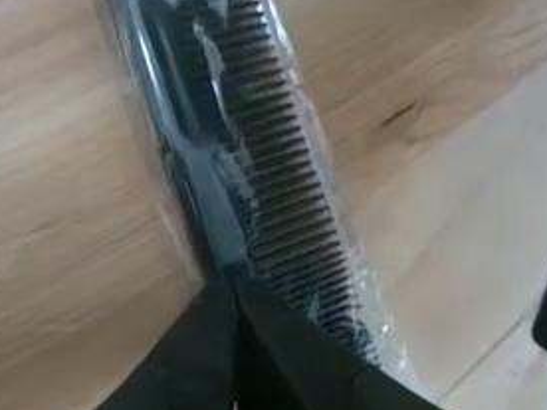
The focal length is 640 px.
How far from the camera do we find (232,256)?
11.5cm

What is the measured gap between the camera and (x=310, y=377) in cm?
7.2

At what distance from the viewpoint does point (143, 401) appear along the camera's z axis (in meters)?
0.063

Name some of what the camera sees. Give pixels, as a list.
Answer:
- black comb (224, 92)

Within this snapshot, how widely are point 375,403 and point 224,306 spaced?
0.032 m

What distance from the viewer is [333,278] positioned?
0.125 metres

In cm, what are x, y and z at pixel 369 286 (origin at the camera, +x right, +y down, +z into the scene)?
(1.8, 1.6, 12.8)

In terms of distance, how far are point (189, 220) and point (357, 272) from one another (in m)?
0.036

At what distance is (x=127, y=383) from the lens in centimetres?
6.7

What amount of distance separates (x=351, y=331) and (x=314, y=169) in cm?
3.1

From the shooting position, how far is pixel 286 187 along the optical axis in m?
0.120

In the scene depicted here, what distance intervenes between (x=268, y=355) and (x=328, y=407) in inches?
0.57

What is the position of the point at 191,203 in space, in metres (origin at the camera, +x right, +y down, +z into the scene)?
(-0.014, 0.000, 0.111)

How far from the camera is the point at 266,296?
0.099 meters

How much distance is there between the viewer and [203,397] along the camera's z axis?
0.065m
